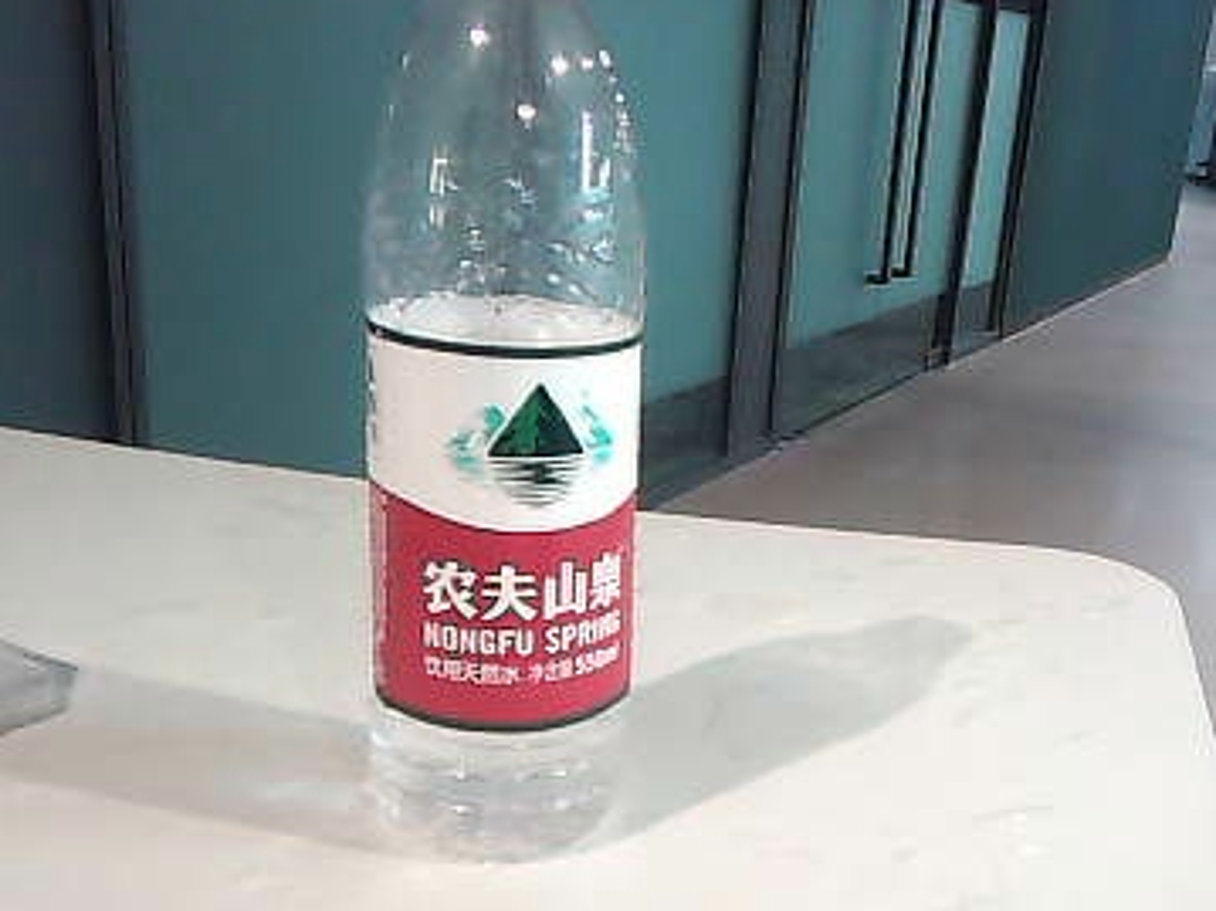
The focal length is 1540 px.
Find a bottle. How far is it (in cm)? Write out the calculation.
Location: (502, 215)
Endpoints: (367, 352), (638, 352)
Span in the image = 638 - 367 = 271 px
Actual span ≈ 6.1 cm
Distance = focal length * actual span / span in the image = 1540 * 6.1 / 271 = 34.7 cm
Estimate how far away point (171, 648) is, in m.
0.491
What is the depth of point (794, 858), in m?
0.395
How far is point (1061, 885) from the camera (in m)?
0.394
